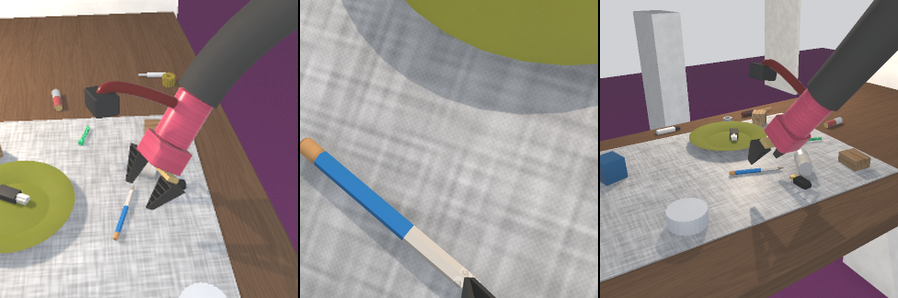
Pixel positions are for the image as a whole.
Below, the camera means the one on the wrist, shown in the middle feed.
[request] How far is the pencil at column 385, row 213 from my fingertips? Use millimetres.
[reply] Measured from the fingertips, the pencil at column 385, row 213 is 33 millimetres away.
